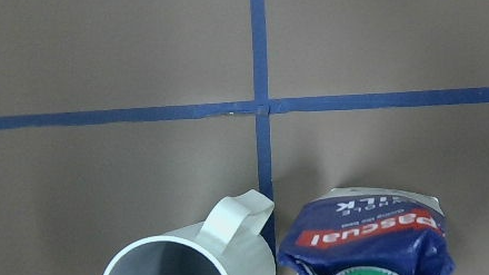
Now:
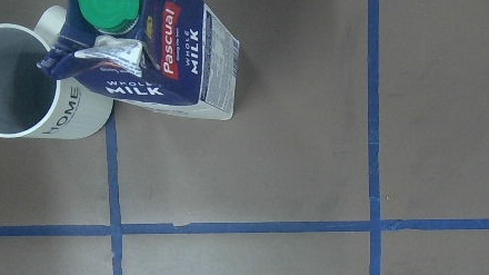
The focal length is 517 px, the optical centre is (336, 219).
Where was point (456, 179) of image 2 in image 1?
out of view
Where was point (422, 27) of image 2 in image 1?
out of view
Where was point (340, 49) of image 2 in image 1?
out of view
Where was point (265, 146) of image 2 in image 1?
out of view
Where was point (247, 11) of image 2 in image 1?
[450, 160]
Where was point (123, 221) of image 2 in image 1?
out of view
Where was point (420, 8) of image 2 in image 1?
out of view
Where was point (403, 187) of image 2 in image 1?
out of view
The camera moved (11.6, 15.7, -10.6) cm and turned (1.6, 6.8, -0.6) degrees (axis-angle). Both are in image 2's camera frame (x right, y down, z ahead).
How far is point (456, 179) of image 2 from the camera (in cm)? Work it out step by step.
Same point in image 1: out of view, so can't triangulate
Depth by eye: about 47.9 cm
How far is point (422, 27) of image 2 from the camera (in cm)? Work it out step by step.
Same point in image 1: out of view, so can't triangulate
Depth by eye: about 46.4 cm
